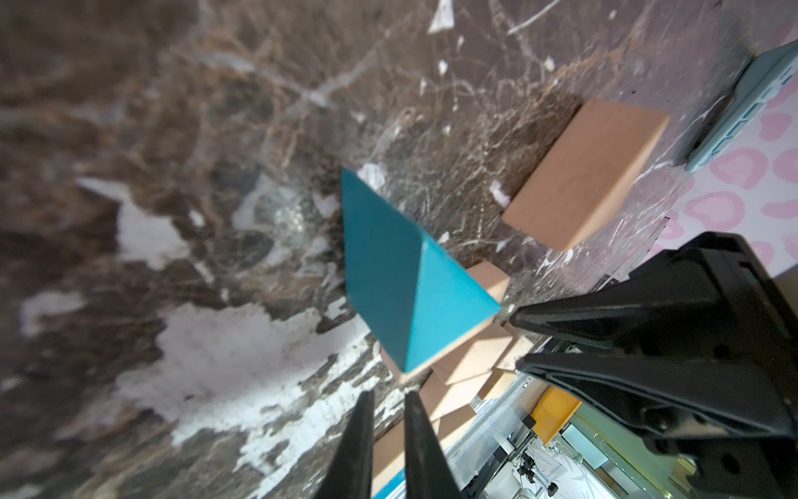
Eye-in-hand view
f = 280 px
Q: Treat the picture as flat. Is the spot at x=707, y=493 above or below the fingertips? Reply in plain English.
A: In the picture, the spot at x=707, y=493 is below the fingertips.
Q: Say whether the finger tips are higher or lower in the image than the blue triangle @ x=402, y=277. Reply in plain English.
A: The finger tips are lower in the image.
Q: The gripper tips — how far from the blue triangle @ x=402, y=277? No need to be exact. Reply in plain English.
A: Straight-line range from the fingertips to the blue triangle @ x=402, y=277: 6 centimeters.
